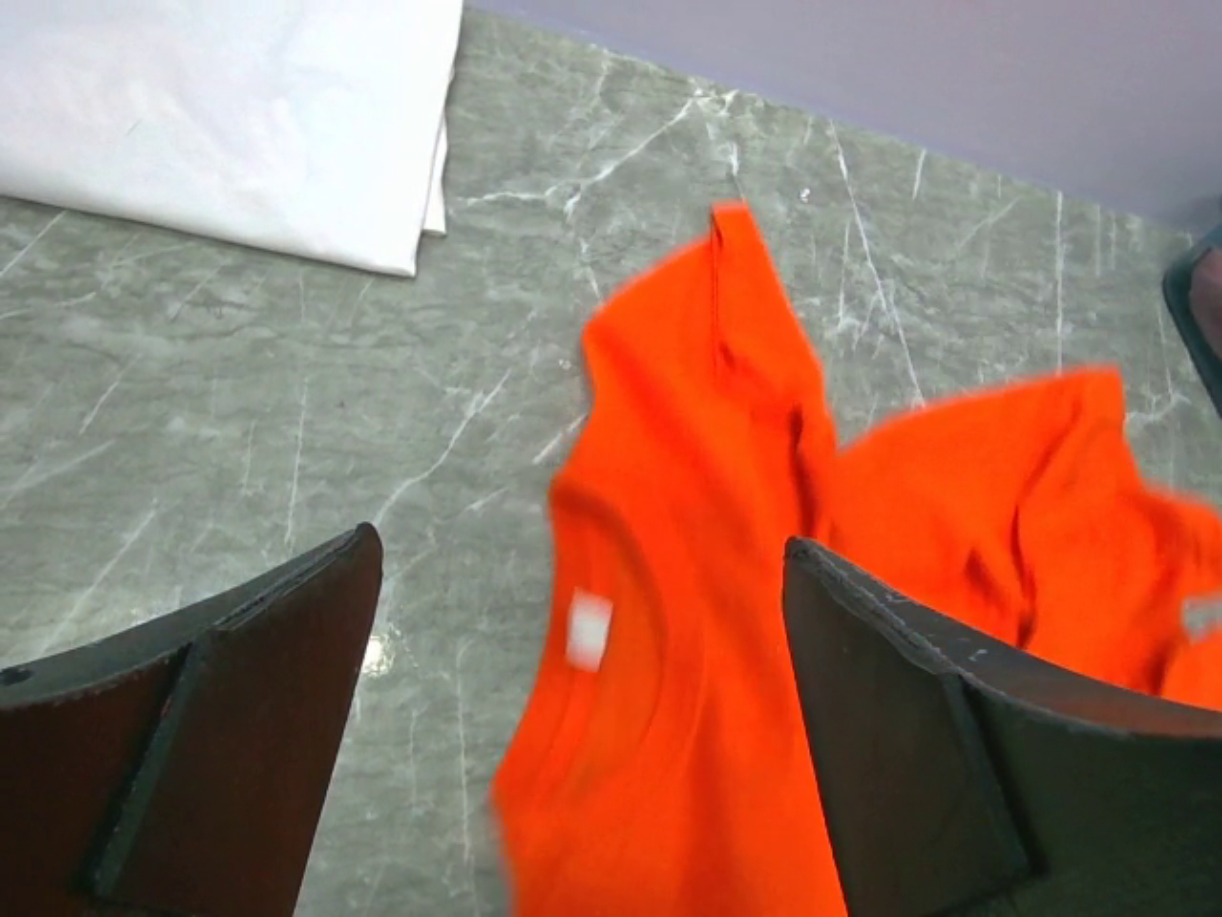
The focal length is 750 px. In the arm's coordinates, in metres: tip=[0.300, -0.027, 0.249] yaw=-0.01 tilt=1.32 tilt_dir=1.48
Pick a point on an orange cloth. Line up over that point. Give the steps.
Orange cloth: pixel (655, 793)
Spot straight below the gripper: (436, 695)
Offset right in the picture ≈ 0.109 m
Offset up in the picture ≈ -0.041 m
Picture right, in the arm's axes = (cos(yaw), sin(yaw)) = (cos(-0.01), sin(-0.01)) = (1.000, -0.010)
Picture up, in the arm's axes = (-sin(yaw), cos(yaw)) = (0.010, 1.000)
Move = offset right × picture right + offset up × picture up = 0.109 × (1.000, -0.010) + (-0.041) × (0.010, 1.000) = (0.109, -0.042) m
New position = tip + move = (0.300, -0.027) + (0.109, -0.042) = (0.409, -0.069) m
Length of the move = √(0.109² + (-0.042)²) = 0.117 m
Lined up to begin with (within 0.02 m)? 0.117 ≥ 0.02, so no
